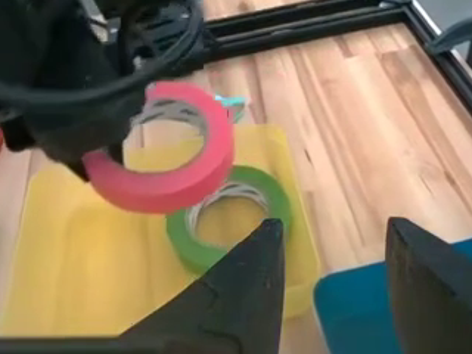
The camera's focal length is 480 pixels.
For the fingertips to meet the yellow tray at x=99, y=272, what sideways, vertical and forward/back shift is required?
left by 20.1 cm, down by 21.4 cm, forward by 30.1 cm
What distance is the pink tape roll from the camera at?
roughly 34.4 cm
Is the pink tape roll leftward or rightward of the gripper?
left
